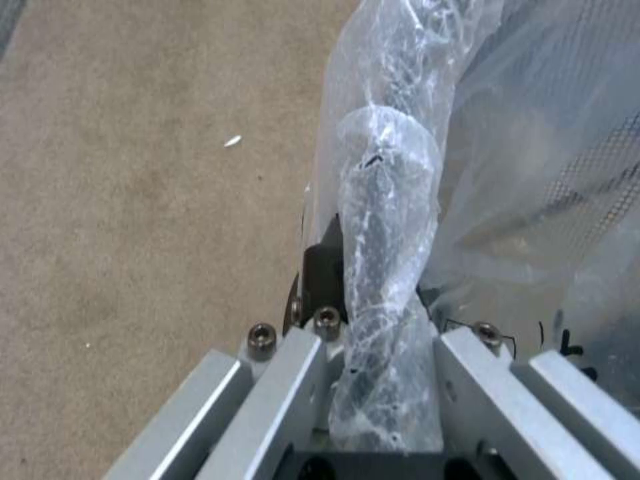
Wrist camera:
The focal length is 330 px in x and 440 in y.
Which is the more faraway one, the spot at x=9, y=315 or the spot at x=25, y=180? The spot at x=25, y=180
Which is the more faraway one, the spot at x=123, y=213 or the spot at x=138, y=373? The spot at x=123, y=213
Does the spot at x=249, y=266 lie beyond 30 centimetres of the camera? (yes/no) Yes
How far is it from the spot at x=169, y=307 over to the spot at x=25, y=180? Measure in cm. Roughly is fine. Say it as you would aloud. Twenty-eight centimetres
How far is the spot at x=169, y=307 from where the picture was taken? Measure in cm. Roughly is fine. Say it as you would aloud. Forty-two centimetres
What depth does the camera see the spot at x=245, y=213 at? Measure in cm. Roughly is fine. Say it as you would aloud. Forty-seven centimetres
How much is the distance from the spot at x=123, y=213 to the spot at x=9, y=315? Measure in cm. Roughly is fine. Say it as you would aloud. Seventeen centimetres
